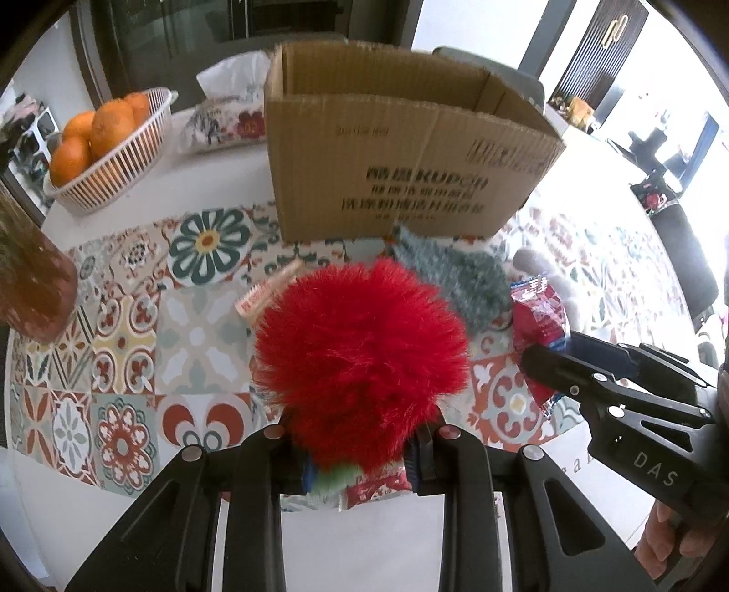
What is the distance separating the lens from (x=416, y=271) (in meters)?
0.209

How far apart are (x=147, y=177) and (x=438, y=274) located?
0.399 meters

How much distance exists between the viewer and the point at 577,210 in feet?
1.181

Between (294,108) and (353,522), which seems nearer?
(294,108)

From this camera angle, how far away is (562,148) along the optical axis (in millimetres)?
155

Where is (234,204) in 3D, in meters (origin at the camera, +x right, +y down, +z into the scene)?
(-0.137, -0.114, 0.267)

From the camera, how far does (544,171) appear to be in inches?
7.13

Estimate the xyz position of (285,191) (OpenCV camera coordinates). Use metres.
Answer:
(-0.055, -0.086, 0.187)

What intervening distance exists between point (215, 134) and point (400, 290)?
34.7 centimetres

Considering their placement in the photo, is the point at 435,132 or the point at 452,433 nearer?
the point at 452,433

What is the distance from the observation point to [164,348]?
0.663 ft

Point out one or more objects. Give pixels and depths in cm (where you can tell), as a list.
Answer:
- patterned tablecloth [136, 318]: 20.7 cm
- green knitted glove [455, 273]: 23.6 cm
- tissue box [227, 114]: 26.0 cm
- brown vase [27, 283]
- fluffy red pompom [361, 359]: 6.6 cm
- open cardboard box [401, 159]: 17.1 cm

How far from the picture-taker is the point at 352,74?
0.685 feet

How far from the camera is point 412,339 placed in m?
0.074

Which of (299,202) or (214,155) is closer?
(299,202)

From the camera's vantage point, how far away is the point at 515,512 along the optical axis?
2.03 inches

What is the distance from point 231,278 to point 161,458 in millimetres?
176

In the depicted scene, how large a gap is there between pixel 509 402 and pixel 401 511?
13.5cm
